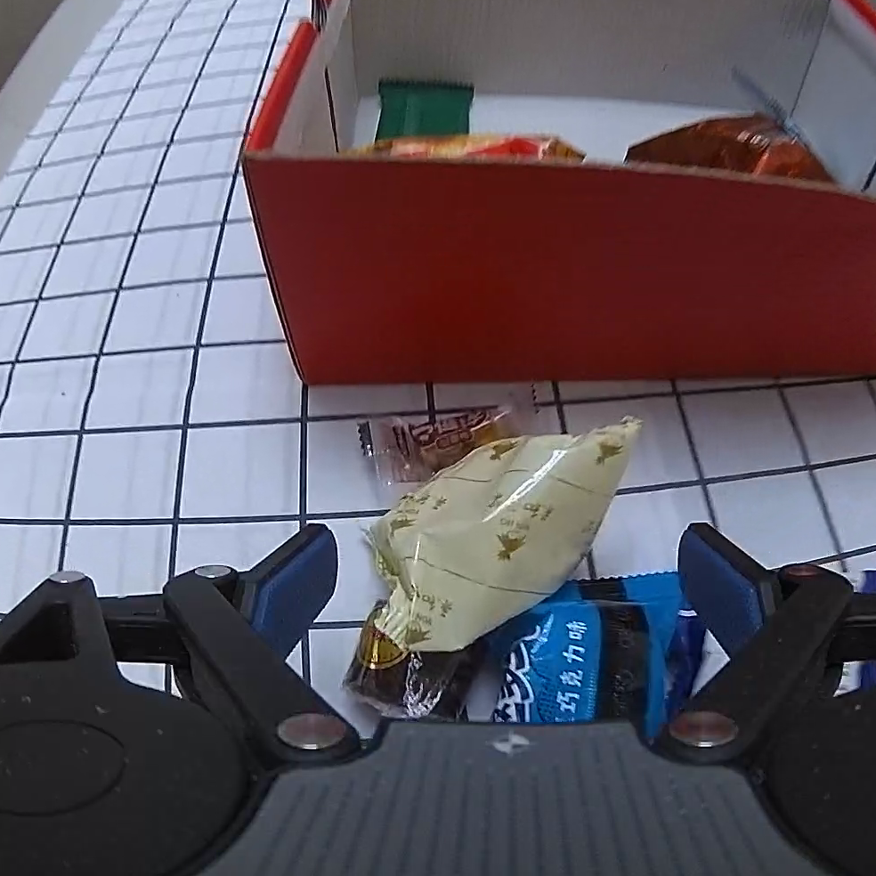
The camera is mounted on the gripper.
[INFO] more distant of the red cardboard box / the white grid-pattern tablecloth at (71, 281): The white grid-pattern tablecloth.
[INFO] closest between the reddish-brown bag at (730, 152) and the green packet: The reddish-brown bag.
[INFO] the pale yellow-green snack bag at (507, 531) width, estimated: 4.4 cm.
